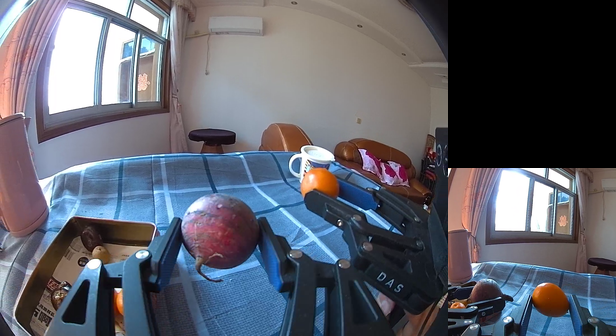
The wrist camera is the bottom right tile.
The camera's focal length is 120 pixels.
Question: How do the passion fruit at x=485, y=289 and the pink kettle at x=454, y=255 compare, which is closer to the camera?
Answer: The passion fruit

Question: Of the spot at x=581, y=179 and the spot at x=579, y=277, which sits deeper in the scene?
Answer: The spot at x=581, y=179

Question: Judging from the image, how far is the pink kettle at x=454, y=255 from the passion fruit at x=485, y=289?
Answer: 41.8 cm

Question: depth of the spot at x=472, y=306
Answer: 10.5 cm

